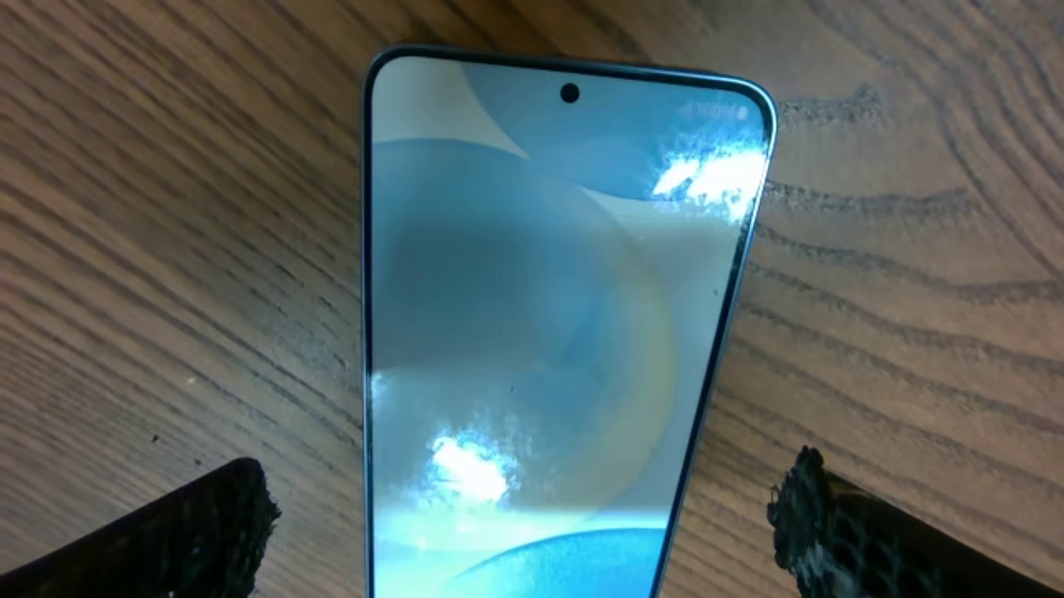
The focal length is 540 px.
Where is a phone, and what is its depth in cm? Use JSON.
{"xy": [524, 524], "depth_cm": 13.0}
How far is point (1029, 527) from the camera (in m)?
0.138
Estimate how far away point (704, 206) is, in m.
0.101
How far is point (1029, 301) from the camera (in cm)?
11.6
